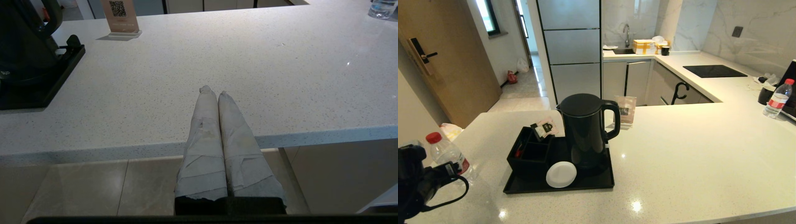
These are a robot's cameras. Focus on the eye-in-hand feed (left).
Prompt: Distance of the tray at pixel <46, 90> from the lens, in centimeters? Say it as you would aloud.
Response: forty-two centimetres

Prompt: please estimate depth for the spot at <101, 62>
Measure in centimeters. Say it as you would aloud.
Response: fifty-one centimetres

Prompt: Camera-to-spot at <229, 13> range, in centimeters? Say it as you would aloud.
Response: seventy-one centimetres

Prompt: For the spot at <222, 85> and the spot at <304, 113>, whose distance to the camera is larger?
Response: the spot at <222, 85>

